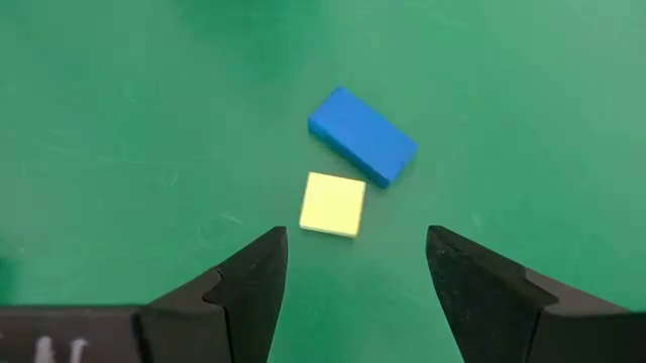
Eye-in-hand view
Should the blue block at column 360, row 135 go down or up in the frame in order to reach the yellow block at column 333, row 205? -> Down.
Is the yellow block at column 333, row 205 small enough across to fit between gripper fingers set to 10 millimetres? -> No.
